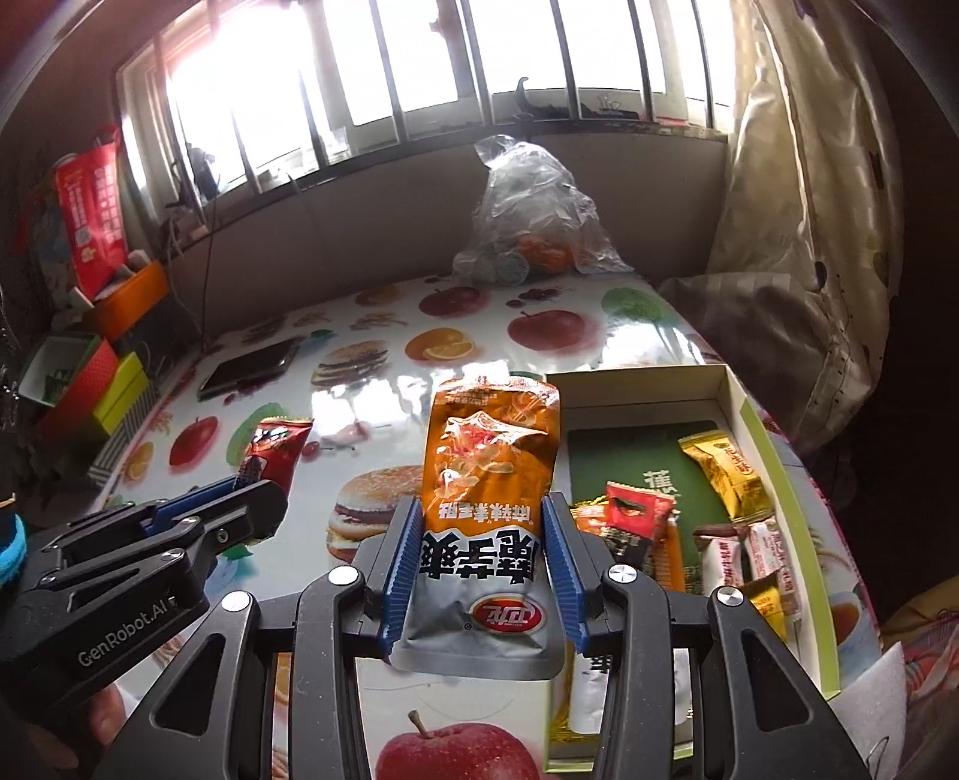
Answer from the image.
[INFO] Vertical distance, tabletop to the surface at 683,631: 5 in.
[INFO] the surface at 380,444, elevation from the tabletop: 0 in.
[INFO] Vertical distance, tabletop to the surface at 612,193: 3 in.
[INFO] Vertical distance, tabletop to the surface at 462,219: 3 in.
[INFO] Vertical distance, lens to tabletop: 8 in.
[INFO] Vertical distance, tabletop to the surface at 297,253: 4 in.
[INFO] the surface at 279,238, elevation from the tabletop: 5 in.
